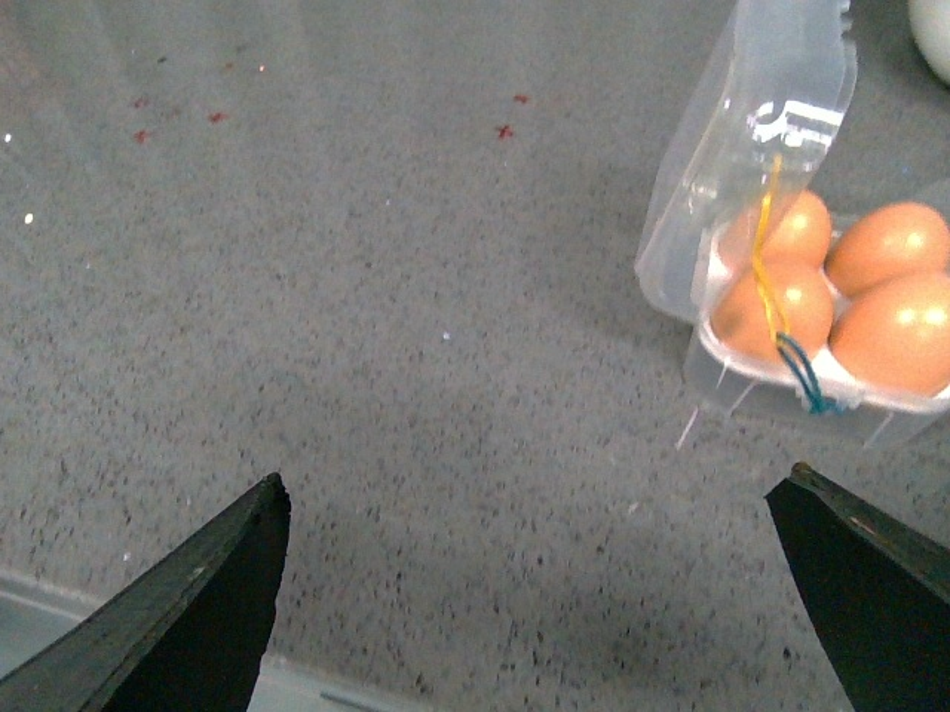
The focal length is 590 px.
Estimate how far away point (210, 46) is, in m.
0.487
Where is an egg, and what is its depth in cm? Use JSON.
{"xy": [892, 334], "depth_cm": 20.7}
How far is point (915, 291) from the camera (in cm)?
21.1
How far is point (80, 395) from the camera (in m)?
0.259
